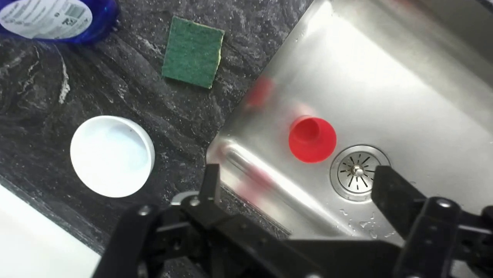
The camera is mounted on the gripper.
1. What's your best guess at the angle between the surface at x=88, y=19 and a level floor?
about 90°
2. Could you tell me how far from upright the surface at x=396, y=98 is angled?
about 81°
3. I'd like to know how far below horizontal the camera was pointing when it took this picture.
about 75°
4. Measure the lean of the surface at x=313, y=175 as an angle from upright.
about 76°
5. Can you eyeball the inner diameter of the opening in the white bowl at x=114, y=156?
about 10.8 cm
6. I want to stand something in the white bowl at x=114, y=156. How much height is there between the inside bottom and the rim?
about 4.7 cm
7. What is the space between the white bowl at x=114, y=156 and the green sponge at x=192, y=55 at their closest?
about 7.0 cm
